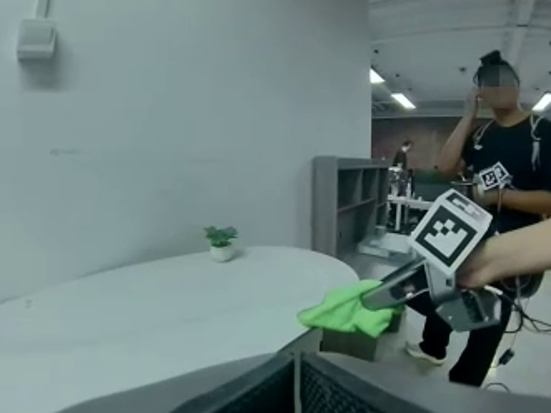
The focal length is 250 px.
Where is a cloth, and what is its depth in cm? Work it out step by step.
Location: (347, 307)
Edge pixels: (346, 334), (355, 281)
Apparent size = sqrt((355 - 346)^2 + (334 - 281)^2) = 54 px
Actual size: about 8.3 cm
Distance = focal length * actual size / apparent size = 250 * 8.3 / 54 = 38.4 cm
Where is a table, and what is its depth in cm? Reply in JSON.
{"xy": [89, 315], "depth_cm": 38.9}
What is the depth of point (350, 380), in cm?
7.9
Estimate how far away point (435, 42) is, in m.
2.427
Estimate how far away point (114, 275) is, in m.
0.555
